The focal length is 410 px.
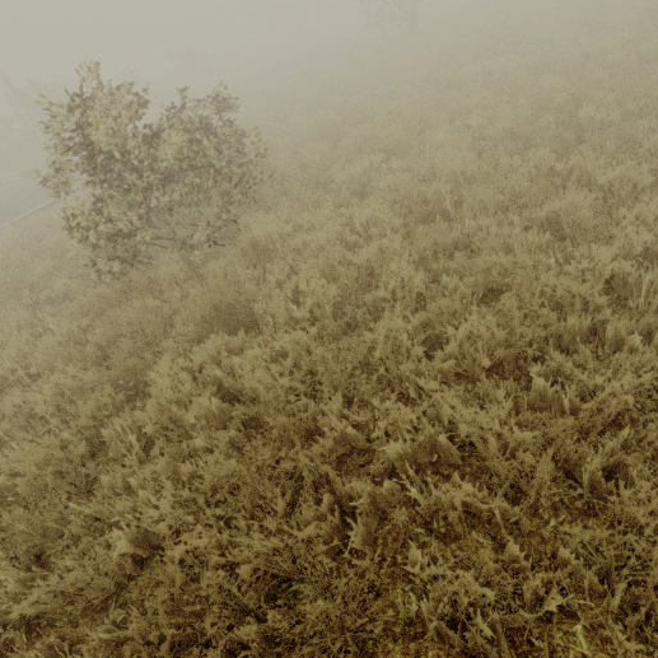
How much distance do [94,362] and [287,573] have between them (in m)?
4.10

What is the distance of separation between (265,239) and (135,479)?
12.5 ft

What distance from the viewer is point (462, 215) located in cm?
560

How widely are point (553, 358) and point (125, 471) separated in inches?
151

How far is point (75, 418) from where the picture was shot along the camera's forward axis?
14.7 ft

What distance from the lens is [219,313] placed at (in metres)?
5.03

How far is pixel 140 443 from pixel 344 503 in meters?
2.36

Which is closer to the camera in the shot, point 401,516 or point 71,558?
point 401,516

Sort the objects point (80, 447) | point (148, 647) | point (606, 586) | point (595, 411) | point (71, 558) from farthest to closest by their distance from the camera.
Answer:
point (80, 447) → point (71, 558) → point (595, 411) → point (148, 647) → point (606, 586)

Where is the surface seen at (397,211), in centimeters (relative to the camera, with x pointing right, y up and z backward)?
(104, 175, -606)

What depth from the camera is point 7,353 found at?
5.49 m

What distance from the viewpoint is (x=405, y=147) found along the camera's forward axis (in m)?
7.89

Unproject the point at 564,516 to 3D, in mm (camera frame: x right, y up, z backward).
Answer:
(1558, -1236, -2617)

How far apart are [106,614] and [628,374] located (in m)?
4.11

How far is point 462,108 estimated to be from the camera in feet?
28.1

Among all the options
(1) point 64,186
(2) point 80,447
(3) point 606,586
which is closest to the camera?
(3) point 606,586

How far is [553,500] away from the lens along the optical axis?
8.56ft

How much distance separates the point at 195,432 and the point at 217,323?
5.04ft

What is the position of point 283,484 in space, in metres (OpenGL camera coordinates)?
(-0.38, -1.31, -3.45)

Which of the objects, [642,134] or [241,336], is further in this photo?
[642,134]

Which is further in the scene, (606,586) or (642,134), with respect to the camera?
(642,134)

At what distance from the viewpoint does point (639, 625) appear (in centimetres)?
205

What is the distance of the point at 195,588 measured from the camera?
2.70 meters
